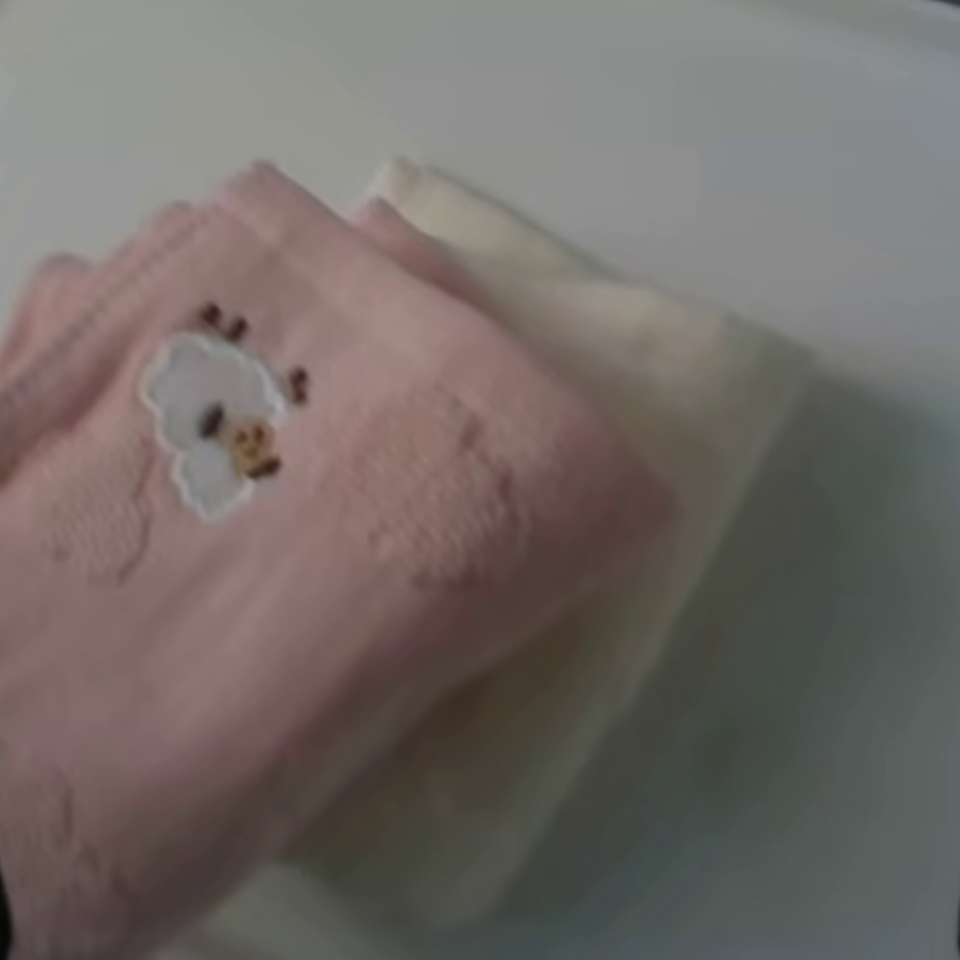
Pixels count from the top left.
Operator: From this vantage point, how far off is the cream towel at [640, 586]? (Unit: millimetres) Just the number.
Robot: 260
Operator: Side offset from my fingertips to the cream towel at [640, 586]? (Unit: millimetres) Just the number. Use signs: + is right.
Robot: 39
